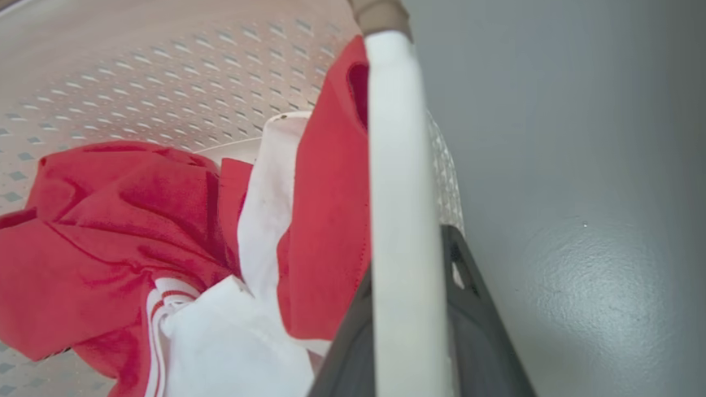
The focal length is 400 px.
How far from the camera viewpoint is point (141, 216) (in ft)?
0.661

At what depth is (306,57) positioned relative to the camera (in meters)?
0.183

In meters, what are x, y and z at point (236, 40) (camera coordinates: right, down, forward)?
(-0.050, -0.069, 0.183)

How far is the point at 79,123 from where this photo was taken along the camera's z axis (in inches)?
9.03

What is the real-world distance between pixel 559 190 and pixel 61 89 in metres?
0.259

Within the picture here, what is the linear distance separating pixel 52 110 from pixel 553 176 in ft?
0.868

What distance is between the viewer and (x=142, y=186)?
8.25 inches

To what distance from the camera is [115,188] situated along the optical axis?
204mm

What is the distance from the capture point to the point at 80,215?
20.0cm

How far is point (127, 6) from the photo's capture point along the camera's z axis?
169 millimetres

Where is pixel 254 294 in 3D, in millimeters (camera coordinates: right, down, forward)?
(-42, 42, 181)

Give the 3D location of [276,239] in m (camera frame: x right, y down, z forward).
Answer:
(-0.034, 0.019, 0.187)

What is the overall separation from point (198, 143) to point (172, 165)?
0.115ft

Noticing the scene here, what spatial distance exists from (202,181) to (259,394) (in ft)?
0.369

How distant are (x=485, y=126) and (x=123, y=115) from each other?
0.200 meters

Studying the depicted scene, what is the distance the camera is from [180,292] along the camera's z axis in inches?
7.69

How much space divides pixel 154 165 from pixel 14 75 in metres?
0.069

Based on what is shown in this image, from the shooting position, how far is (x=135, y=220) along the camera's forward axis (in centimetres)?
20.1
